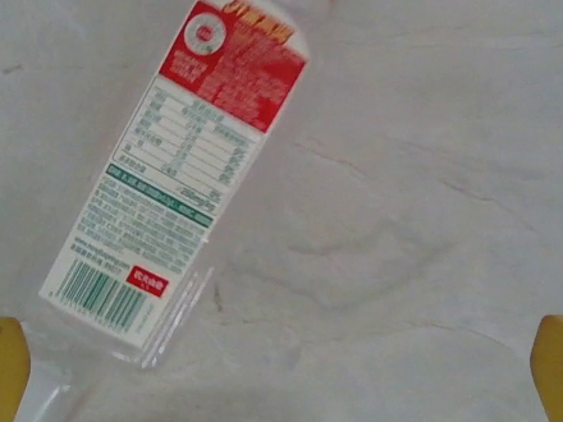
Projected onto the approach axis, the distance from the fingertips to the red-and-white-labelled bottle at (x=209, y=173) comes to 7.5 cm.
Relative to the jaws, the side-to-side position of the red-and-white-labelled bottle at (x=209, y=173) is 2.2 cm left.
